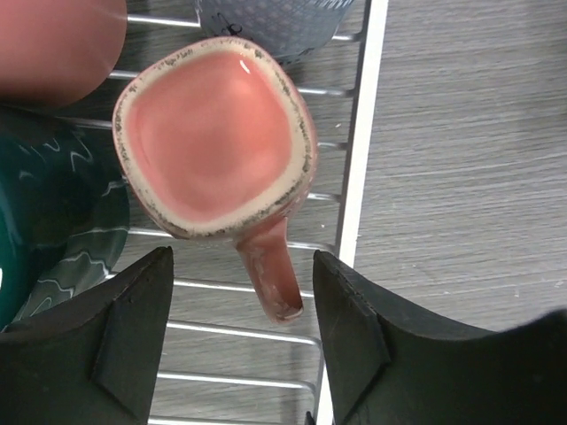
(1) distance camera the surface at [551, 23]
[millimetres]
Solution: 224 millimetres
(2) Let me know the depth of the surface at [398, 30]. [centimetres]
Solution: 21.6 centimetres
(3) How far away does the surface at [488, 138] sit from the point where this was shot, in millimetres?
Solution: 229 millimetres
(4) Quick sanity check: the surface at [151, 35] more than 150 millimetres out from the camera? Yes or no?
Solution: yes
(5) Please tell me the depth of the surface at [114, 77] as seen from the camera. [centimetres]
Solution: 20.2 centimetres
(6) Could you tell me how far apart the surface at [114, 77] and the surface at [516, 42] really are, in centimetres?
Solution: 22.3 centimetres
